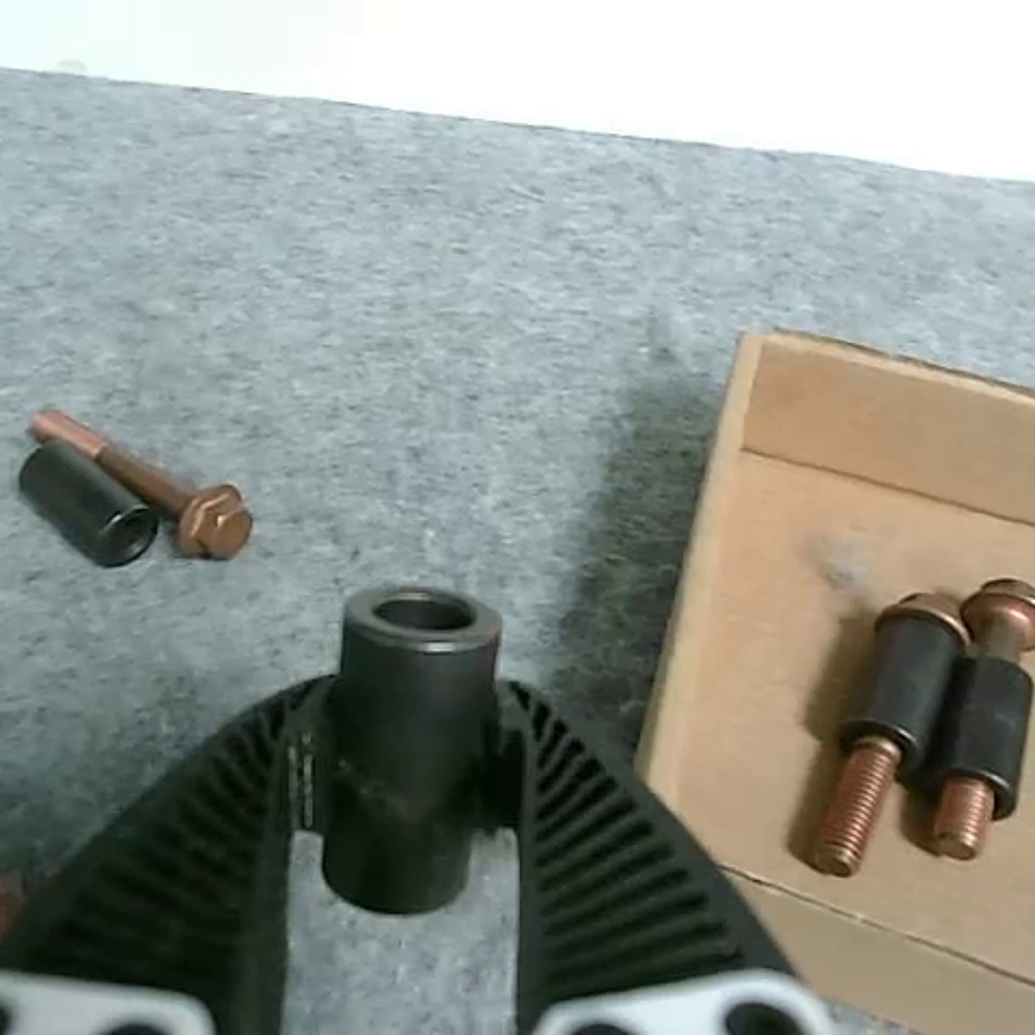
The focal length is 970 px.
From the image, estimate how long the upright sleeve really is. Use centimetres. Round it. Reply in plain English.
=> Along its longest axis, the upright sleeve measures 4 cm.
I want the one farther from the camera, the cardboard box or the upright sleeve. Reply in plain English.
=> Depth comparison of the cardboard box and the upright sleeve: the farther is the cardboard box.
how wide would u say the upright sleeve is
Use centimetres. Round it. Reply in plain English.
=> The width across the upright sleeve works out to 2 cm.
